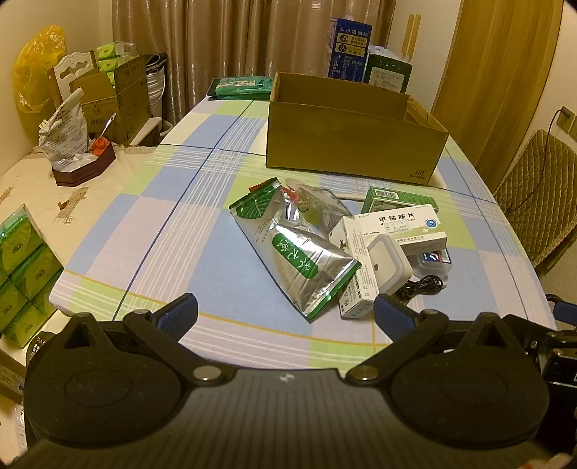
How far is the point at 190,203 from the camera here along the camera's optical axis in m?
0.390

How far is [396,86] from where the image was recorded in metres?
0.598

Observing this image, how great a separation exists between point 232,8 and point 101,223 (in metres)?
1.514

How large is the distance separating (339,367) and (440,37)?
105.8 centimetres

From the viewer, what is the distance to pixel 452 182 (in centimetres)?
53.0

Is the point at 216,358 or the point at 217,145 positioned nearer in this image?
the point at 216,358

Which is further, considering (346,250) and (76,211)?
(76,211)

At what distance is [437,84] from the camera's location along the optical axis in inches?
28.83

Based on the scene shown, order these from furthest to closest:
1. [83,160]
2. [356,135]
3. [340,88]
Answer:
[83,160] > [340,88] > [356,135]

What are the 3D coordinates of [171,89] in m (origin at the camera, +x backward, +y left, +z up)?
(-1.476, 0.758, 0.927)

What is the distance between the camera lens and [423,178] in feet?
1.586

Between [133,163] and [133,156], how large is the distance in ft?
0.211

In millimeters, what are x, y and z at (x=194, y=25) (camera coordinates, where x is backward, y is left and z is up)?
(-1204, 553, 1238)

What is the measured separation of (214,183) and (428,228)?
336 mm

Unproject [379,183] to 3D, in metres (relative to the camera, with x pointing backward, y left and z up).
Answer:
(-0.485, -0.177, 0.088)

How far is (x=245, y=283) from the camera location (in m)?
0.303

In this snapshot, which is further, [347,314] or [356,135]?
[356,135]

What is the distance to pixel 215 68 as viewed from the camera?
56.92 inches

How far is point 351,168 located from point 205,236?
287 mm

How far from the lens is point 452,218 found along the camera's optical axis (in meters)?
0.436

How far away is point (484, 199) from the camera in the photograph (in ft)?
1.649

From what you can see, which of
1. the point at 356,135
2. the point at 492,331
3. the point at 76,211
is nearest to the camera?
the point at 492,331

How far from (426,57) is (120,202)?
1.114 meters
